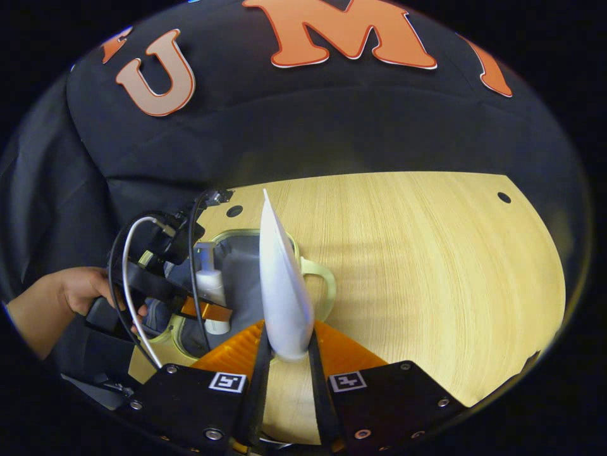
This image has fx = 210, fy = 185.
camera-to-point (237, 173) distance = 590 mm
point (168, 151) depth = 483 mm
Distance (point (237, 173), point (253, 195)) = 96 mm
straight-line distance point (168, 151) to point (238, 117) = 269 mm
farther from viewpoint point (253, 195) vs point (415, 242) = Point (253, 195)
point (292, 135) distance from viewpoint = 462 mm
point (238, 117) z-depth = 409 mm
